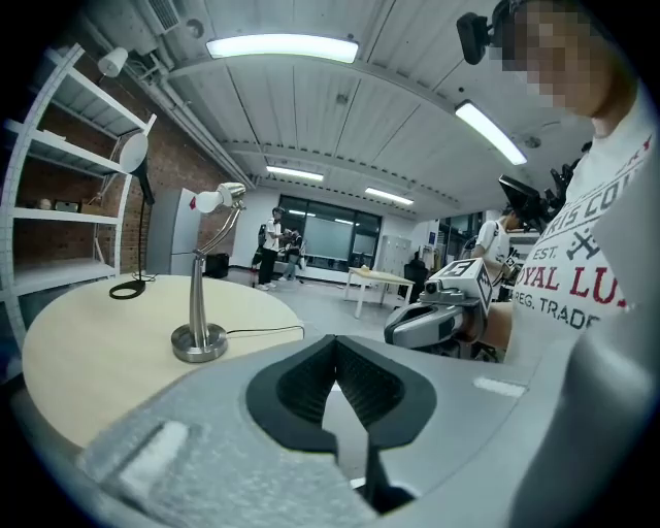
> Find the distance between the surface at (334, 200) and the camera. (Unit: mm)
4494 mm
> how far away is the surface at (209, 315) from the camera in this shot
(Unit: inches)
17.8 in
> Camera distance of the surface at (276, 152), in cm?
242.6 cm
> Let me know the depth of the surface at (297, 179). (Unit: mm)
3955 mm
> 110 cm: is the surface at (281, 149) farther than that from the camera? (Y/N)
Y
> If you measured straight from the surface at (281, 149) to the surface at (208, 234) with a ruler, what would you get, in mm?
2276 mm
